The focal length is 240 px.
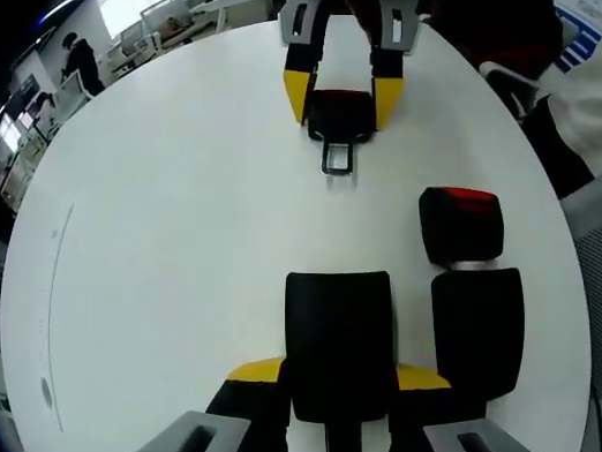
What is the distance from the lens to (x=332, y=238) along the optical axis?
0.489ft

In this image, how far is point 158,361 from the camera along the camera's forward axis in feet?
0.411

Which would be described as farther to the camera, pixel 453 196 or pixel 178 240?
pixel 178 240

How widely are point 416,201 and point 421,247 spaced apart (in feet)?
0.113

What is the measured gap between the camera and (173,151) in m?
0.204

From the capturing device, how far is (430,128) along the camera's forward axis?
185 millimetres

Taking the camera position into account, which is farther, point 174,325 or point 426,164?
point 426,164

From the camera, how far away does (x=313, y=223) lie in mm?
155

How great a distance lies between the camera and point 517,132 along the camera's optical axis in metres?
0.183

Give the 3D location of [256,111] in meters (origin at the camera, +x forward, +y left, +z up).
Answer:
(0.213, 0.045, 0.109)

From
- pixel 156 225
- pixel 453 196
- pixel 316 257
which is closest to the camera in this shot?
pixel 453 196

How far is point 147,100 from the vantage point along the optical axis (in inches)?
10.69

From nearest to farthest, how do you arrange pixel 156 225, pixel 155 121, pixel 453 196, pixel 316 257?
pixel 453 196
pixel 316 257
pixel 156 225
pixel 155 121

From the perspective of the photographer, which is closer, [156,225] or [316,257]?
[316,257]

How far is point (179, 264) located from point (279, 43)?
33.3 centimetres

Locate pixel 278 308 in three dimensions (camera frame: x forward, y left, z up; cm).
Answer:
(13.4, 1.4, -4.7)

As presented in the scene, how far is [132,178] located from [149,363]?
0.561 feet

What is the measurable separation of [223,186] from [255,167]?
0.028 m

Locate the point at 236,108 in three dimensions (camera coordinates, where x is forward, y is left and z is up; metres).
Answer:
(0.219, 0.066, 0.116)

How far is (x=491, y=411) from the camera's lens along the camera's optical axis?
8.5 centimetres

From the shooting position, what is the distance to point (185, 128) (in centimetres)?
21.8

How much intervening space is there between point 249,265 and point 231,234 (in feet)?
0.085
